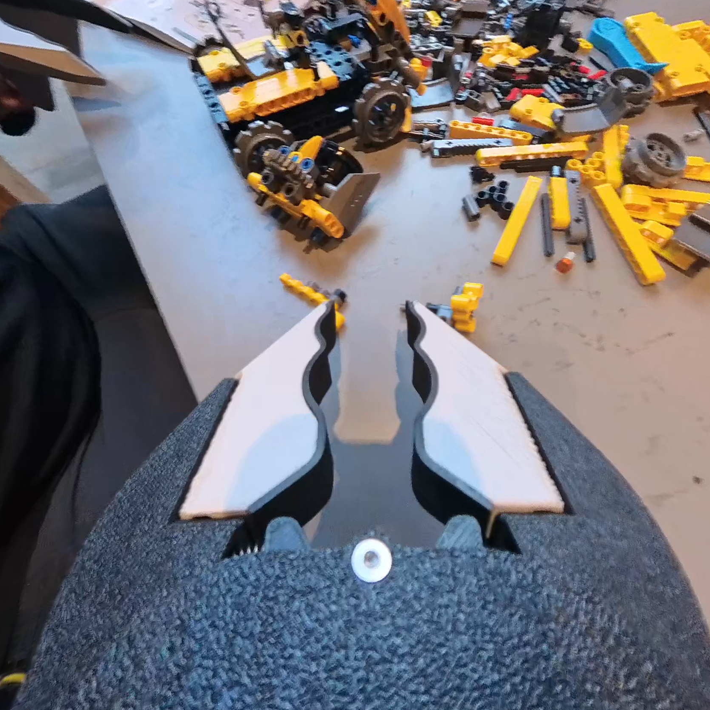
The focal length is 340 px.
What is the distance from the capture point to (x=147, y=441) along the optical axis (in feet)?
0.87

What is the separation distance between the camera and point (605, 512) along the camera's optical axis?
61mm

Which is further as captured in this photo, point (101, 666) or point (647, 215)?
point (647, 215)

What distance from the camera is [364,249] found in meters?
0.21

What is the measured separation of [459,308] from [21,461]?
0.29 meters

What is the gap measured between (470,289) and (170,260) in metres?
0.18

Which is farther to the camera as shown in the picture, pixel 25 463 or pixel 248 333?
pixel 25 463

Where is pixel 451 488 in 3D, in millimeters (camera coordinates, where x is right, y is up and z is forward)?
(19, -26, 68)

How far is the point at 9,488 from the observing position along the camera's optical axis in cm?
23.4

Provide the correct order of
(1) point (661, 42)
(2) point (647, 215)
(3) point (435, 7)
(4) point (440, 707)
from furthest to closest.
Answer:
(3) point (435, 7) > (1) point (661, 42) > (2) point (647, 215) > (4) point (440, 707)

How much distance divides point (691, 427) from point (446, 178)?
0.627ft

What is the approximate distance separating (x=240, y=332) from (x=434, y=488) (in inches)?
5.86

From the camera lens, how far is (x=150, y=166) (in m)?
0.25

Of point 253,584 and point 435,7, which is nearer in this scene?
point 253,584

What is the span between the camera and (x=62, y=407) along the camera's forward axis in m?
0.27

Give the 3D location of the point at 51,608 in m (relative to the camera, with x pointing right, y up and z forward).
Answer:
(-0.182, -0.152, 0.227)

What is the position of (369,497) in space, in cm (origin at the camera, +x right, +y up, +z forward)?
(0.7, -6.2, 15.3)

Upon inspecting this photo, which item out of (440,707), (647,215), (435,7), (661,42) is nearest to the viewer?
(440,707)

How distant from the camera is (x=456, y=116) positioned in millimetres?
244

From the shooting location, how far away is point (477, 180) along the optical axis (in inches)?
8.43

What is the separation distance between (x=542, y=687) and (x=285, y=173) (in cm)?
19.1

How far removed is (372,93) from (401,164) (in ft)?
0.15

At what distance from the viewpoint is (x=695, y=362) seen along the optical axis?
159mm
